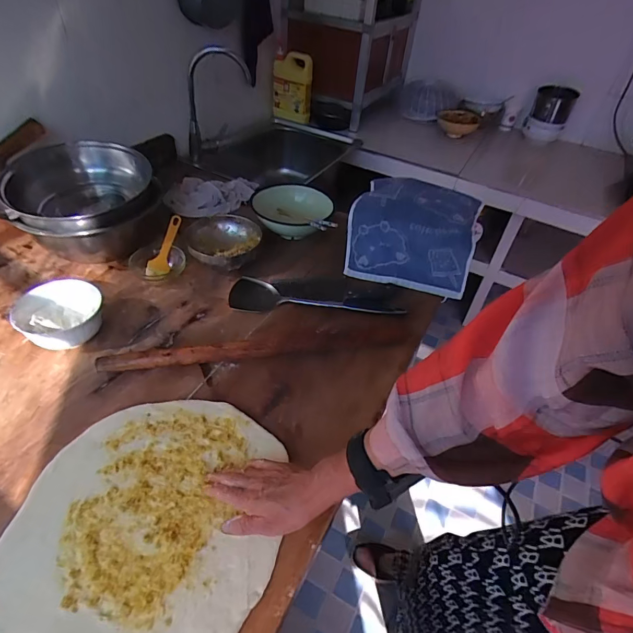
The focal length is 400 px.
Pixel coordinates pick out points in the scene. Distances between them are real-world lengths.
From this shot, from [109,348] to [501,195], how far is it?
1.21 meters

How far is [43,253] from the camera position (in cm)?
81.4

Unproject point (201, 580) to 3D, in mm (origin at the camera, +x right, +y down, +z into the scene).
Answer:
(-127, 291, 440)

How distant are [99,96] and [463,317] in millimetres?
1427

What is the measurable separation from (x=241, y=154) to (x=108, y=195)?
0.72 metres

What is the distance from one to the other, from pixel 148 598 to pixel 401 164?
4.296 feet

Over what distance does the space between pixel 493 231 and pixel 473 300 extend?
321 millimetres

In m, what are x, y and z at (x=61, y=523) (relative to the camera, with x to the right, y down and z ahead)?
(-0.302, 0.244, 0.472)

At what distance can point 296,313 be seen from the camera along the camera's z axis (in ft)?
2.43

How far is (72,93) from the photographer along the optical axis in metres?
0.91

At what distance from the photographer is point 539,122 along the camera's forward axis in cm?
154.6

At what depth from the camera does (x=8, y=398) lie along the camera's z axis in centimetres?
59.0

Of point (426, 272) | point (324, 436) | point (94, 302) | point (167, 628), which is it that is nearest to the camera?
point (167, 628)

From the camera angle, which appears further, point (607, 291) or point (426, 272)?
point (426, 272)

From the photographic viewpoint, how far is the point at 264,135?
1427mm

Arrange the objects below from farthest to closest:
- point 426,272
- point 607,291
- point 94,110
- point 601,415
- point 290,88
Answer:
point 290,88 > point 94,110 > point 426,272 > point 601,415 > point 607,291

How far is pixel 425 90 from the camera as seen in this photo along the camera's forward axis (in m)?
1.54

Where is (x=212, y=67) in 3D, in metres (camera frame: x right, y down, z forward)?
(-0.272, -0.651, 1.043)

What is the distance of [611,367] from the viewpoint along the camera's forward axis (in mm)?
206

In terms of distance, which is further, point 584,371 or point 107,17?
point 107,17

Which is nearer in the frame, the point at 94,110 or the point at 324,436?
the point at 324,436

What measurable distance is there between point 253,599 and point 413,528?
84.0cm

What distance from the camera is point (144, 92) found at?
0.98 meters
